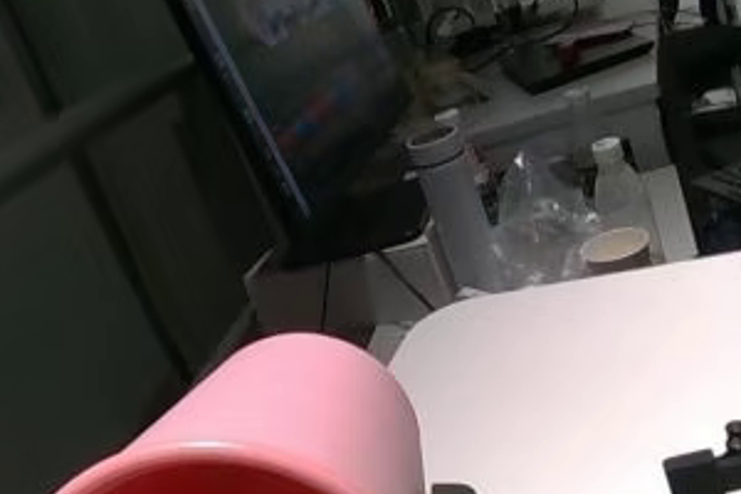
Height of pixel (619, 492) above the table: 0 in
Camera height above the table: 13 in
